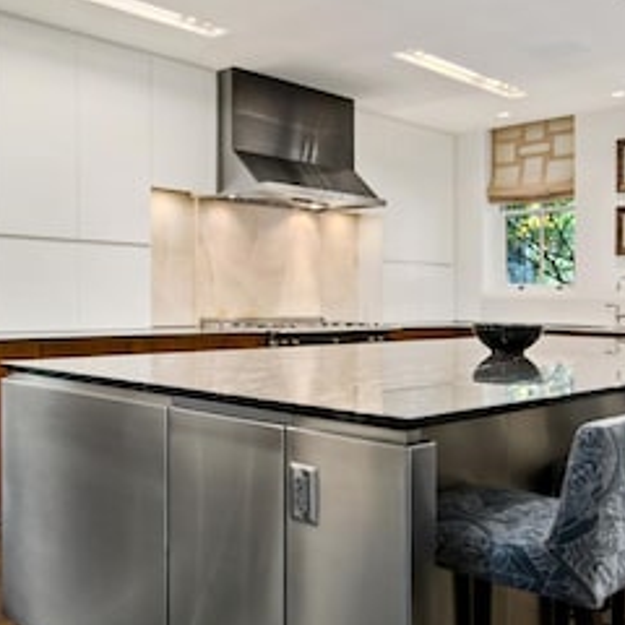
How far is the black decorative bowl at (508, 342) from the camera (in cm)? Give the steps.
Endpoints: (473, 330), (542, 333)
Physical size ≈ 21.3 cm
Size in the image = √((542 - 473)² + (333 - 330)²) = 69 px
Focal length ≈ 870 px
Distance = focal length · physical size / size in the image = 870 · 21.3 / 69 = 268.6 cm
